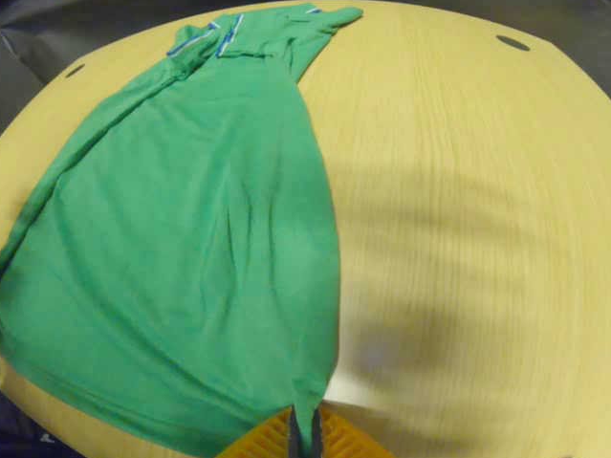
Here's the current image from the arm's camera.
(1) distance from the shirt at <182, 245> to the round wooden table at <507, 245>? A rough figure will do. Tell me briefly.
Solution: Just about 190 mm.
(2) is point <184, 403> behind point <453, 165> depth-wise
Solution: no
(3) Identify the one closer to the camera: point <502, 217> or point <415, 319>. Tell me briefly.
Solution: Point <415, 319>.
